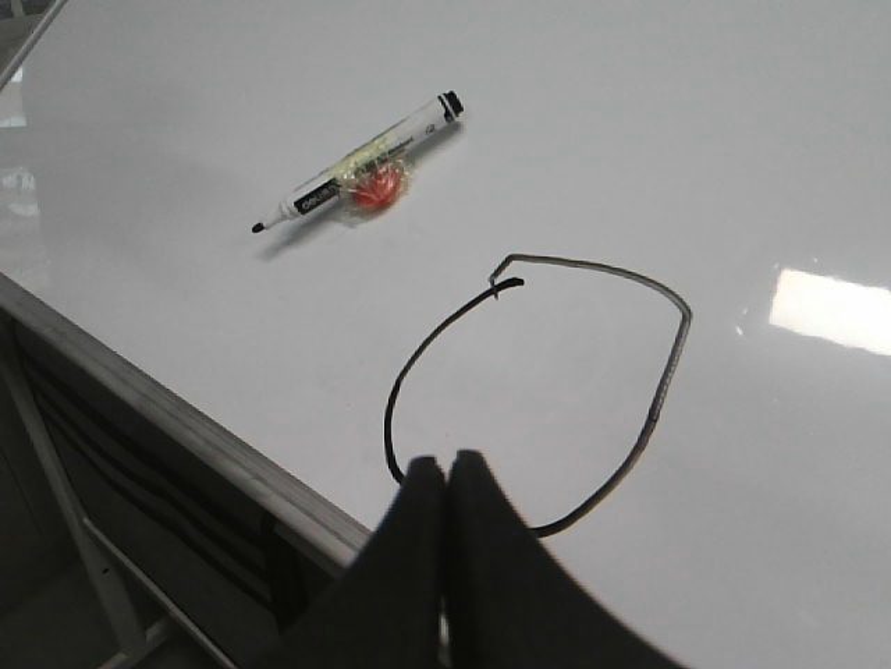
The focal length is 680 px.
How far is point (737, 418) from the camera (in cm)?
27.2
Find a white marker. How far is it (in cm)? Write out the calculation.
Location: (447, 108)
Edge pixels: (255, 232), (458, 100)
Size in the image = √((458 - 255)² + (232 - 100)²) = 242 px
Physical size ≈ 13.8 cm
Distance = focal length × physical size / size in the image = 680 × 13.8 / 242 = 38.8 cm
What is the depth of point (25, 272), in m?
0.49
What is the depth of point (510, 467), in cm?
30.1
